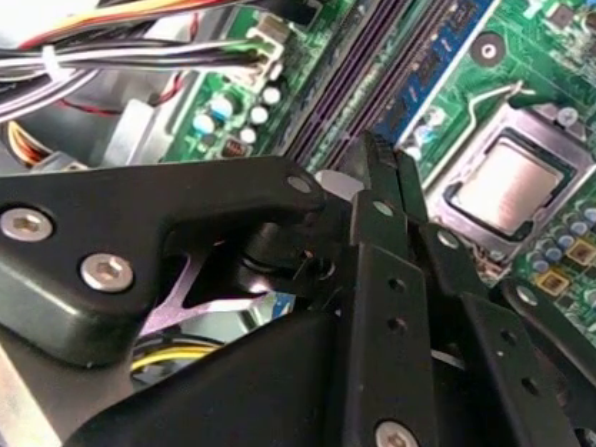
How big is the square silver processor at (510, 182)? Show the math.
Actual span: about 3.2 cm
Endpoints: (483, 222), (531, 154)
Span in the image = sqrt((531 - 483)^2 + (222 - 154)^2) = 83 px
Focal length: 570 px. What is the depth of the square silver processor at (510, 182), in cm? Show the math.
Distance from the camera = focal length * actual span / span in the image = 570 * 3.2 / 83 = 22.0 cm
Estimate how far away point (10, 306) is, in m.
0.07
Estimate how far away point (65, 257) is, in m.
0.07
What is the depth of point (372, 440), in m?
0.06
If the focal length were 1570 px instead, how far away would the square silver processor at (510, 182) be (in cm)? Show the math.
Distance from the camera = focal length * actual span / span in the image = 1570 * 3.2 / 83 = 60.5 cm
